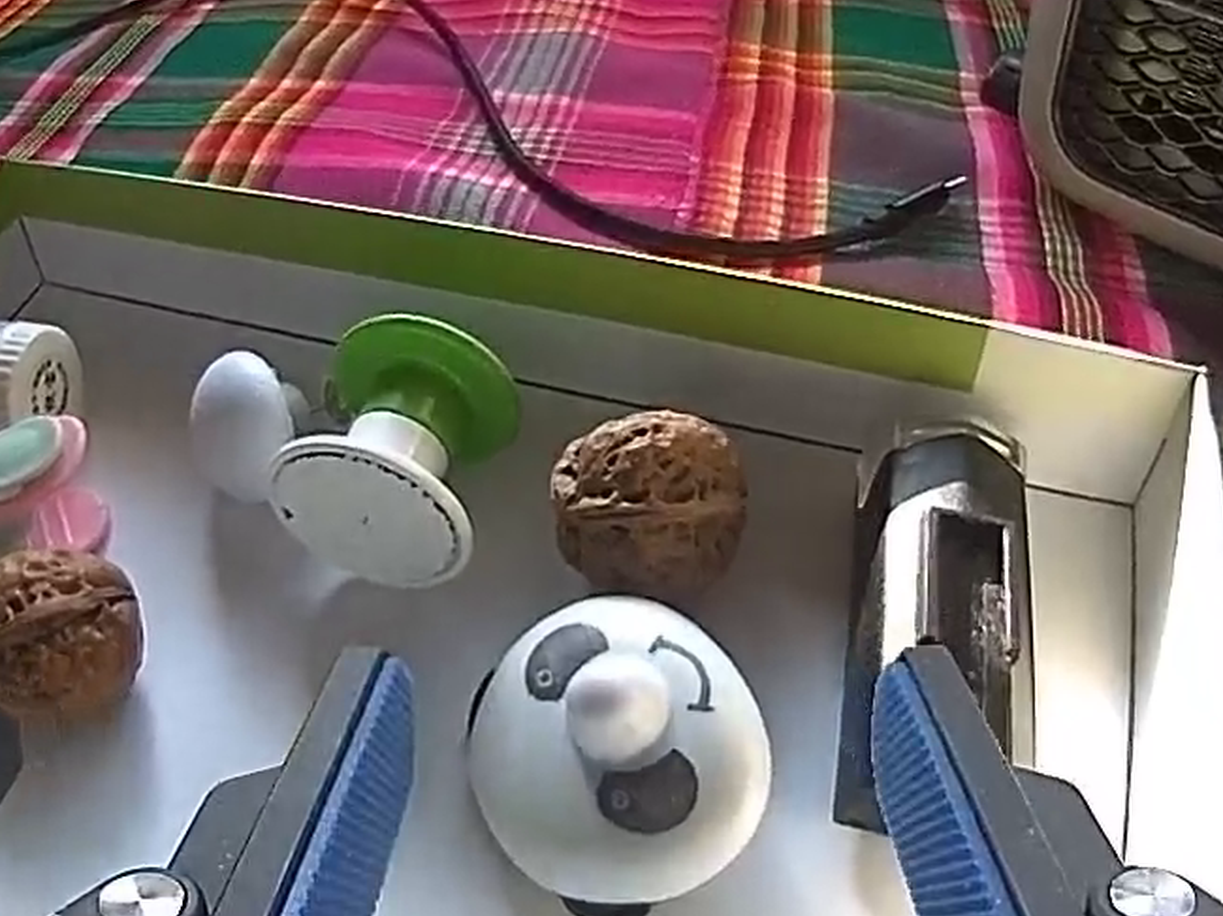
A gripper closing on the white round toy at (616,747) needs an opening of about 4.0 cm.
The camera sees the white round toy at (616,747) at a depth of 14.2 cm.
